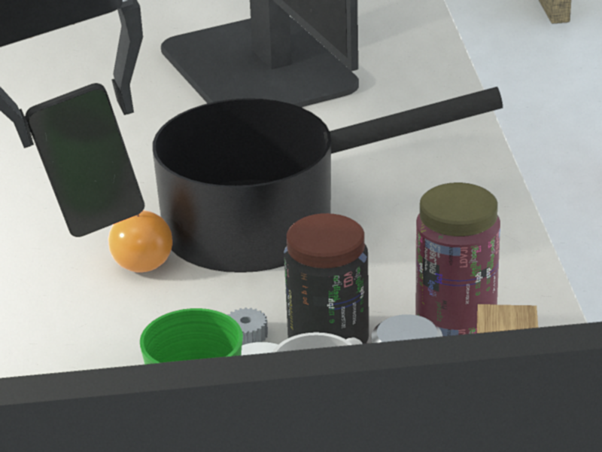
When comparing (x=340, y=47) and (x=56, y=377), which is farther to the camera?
(x=340, y=47)

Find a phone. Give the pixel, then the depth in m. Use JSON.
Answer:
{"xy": [86, 159], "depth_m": 1.340}

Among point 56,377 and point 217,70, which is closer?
point 56,377

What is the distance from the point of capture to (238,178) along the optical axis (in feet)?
5.468

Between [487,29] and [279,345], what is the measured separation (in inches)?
102.11

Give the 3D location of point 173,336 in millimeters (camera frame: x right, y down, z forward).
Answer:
(-102, 89, 1314)

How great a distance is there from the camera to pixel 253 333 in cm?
143.1

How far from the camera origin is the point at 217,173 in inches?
65.22

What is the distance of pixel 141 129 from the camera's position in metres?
1.772

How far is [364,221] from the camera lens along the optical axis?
160.2 cm

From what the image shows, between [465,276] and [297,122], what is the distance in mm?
335

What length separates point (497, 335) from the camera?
0.749 m

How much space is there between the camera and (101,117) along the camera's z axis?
132.1cm

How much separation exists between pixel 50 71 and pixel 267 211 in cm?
50.0

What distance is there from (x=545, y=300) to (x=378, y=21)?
0.602 meters

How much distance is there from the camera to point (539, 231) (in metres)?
1.577

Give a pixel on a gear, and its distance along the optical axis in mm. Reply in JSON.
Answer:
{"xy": [251, 325], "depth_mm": 1436}

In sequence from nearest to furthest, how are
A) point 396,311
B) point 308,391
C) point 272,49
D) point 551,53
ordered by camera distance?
point 308,391 → point 396,311 → point 272,49 → point 551,53

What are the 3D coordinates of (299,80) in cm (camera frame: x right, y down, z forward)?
(-0.1, -16.3, 183.5)
